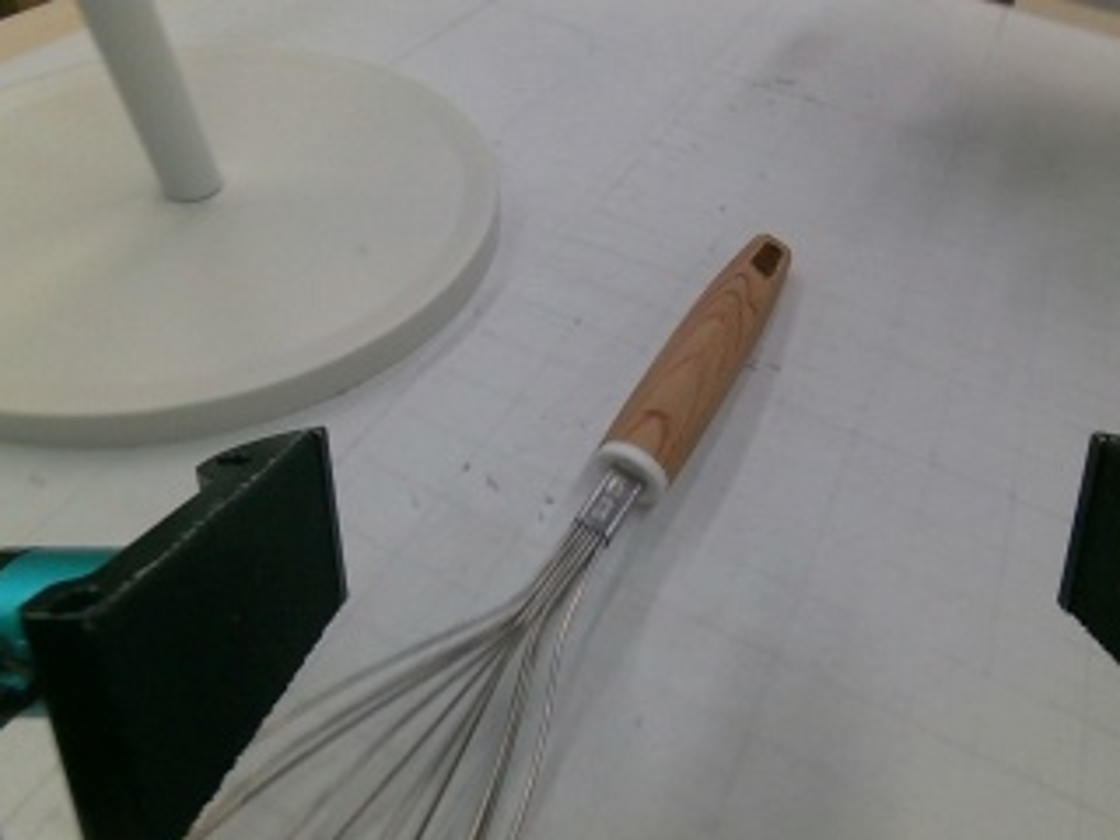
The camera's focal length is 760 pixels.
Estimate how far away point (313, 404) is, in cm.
21.6
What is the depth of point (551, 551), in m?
0.194
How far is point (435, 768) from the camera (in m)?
0.158
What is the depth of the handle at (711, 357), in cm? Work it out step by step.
Real span ≈ 2.2 cm
Opposite edges: (675, 333), (737, 374)
Apparent span = √((737 − 675)² + (374 − 333)²) = 74 px
Depth = focal length × real span / apparent span = 760 × 2.2 / 74 = 22.6 cm
